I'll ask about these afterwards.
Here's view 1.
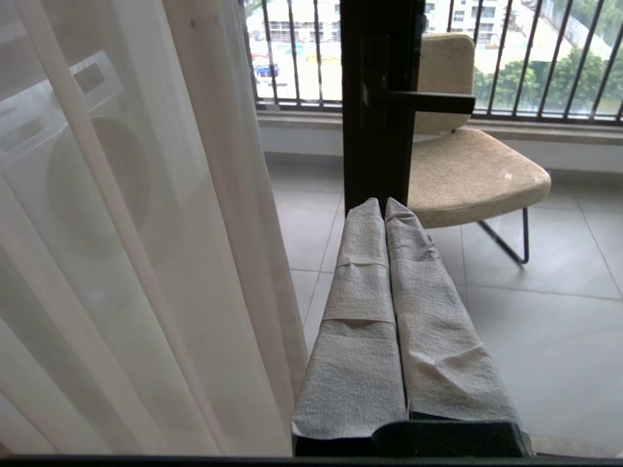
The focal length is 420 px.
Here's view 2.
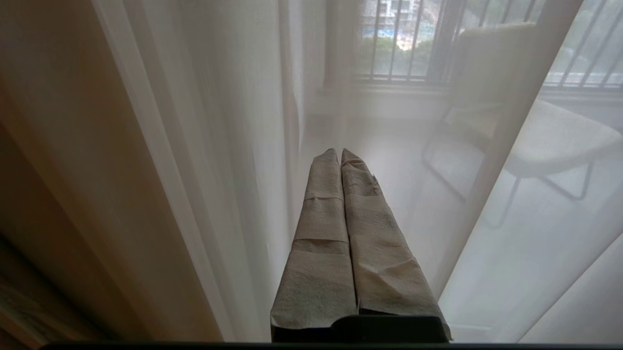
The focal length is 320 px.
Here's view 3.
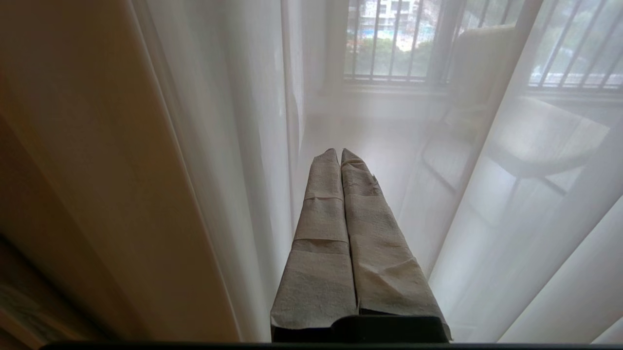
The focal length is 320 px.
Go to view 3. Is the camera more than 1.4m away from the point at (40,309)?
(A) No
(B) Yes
A

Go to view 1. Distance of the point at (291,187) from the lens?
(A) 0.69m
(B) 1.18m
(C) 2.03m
C

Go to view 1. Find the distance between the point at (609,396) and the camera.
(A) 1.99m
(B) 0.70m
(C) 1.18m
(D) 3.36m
C

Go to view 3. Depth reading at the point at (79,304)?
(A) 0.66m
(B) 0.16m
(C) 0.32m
A

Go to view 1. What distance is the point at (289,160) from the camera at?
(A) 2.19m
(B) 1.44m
A

